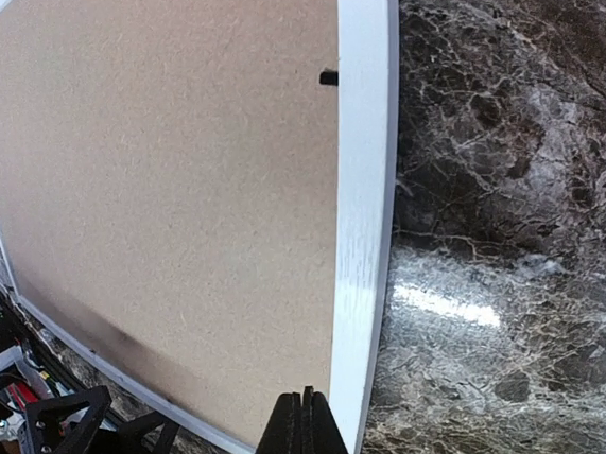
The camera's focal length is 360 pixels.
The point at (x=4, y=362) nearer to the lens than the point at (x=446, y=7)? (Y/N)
N
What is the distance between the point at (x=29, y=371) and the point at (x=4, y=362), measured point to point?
The distance is about 16.7 cm.
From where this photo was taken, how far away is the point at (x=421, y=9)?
I'd say 9.5 cm.
